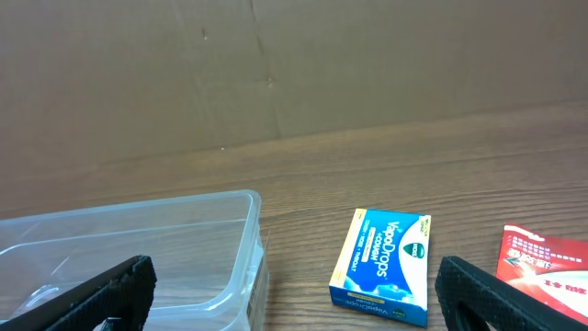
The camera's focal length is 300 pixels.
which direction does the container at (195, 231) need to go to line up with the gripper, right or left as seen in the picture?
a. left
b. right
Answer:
b
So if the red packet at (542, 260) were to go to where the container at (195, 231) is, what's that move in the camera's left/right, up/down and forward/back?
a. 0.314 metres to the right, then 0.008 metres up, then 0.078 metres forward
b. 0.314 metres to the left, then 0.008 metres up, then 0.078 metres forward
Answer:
b
